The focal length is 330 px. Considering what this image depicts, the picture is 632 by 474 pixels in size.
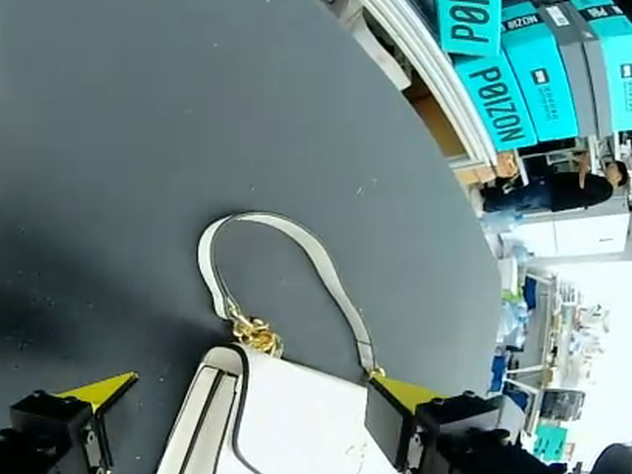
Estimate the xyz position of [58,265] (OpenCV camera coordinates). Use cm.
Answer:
(-12.5, 1.1, 12.4)

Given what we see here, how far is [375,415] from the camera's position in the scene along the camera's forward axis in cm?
10.0

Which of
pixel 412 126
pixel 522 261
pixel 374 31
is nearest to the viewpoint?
pixel 412 126

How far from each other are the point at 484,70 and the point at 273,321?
83.5 centimetres

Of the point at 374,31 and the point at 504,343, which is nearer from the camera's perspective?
the point at 374,31

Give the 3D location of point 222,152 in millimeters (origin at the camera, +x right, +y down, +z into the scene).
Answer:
(-59, -56, 202)

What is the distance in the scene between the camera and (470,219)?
0.554 metres

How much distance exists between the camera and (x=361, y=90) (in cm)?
34.0

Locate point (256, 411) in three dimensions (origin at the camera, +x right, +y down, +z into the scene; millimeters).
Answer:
(-26, 82, 137)

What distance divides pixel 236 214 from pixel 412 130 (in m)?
0.311

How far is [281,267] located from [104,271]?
118mm

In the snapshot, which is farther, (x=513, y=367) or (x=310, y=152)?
(x=513, y=367)

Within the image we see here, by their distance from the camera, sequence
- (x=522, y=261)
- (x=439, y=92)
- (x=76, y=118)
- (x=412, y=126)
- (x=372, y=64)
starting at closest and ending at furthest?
(x=76, y=118) < (x=372, y=64) < (x=412, y=126) < (x=439, y=92) < (x=522, y=261)

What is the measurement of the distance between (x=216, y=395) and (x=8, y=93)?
205 millimetres

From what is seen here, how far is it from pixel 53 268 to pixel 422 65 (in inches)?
32.91

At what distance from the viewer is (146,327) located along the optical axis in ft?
0.504

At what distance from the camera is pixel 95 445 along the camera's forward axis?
6.0cm

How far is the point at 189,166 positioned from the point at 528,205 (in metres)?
4.385

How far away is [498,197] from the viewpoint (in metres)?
3.706

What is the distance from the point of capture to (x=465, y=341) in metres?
0.495

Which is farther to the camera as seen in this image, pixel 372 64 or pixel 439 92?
pixel 439 92

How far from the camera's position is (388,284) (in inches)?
12.68

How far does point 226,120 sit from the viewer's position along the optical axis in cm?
20.8
